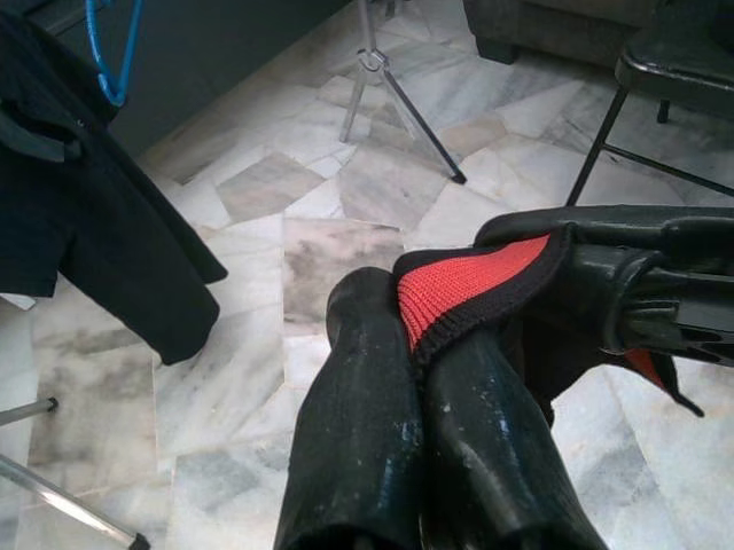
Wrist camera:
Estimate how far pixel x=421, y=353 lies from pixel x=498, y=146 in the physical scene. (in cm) ~125.5 centimeters
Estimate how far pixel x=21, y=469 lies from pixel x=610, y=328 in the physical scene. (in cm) ~95.1 centimeters
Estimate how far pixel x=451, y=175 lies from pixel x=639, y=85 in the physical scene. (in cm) ~50.7 centimeters
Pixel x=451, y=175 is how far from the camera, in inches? ~46.8 inches
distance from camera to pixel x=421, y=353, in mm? ~66 millimeters
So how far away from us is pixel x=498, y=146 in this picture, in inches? ~47.9 inches
